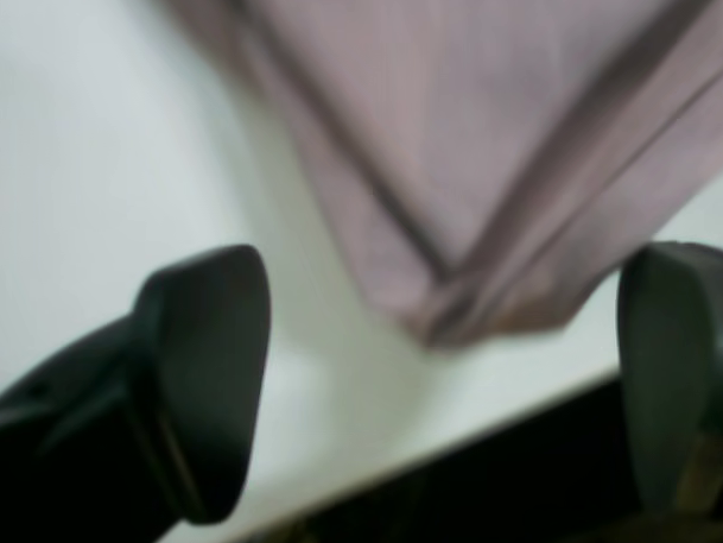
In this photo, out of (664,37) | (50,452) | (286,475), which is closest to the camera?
(50,452)

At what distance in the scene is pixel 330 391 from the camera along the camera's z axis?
0.624 ft

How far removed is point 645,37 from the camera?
0.139 m

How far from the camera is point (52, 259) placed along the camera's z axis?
204mm

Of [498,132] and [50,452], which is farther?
[498,132]

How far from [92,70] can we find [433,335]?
4.30 inches

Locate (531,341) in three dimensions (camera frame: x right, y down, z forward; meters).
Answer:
(0.045, 0.019, 0.167)

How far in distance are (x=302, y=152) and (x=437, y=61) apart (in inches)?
1.58

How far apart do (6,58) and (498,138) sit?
0.422ft

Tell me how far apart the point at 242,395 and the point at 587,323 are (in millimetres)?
96

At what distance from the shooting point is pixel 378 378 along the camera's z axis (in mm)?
184

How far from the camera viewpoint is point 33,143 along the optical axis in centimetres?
19.2

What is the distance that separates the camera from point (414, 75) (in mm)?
153

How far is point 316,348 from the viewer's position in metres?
0.186

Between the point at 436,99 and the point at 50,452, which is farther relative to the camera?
the point at 436,99

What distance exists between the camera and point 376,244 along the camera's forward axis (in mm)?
169

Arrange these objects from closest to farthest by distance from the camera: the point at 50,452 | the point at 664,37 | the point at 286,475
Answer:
the point at 50,452
the point at 664,37
the point at 286,475

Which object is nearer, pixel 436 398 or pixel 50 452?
pixel 50 452

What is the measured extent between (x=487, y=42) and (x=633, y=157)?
0.138 ft

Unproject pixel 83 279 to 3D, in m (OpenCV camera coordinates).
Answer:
(-0.079, 0.003, 0.203)

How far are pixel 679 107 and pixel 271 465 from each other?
0.507 feet

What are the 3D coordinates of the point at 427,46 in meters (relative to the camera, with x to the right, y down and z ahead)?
(0.016, -0.051, 0.151)

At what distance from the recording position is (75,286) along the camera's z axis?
0.205m
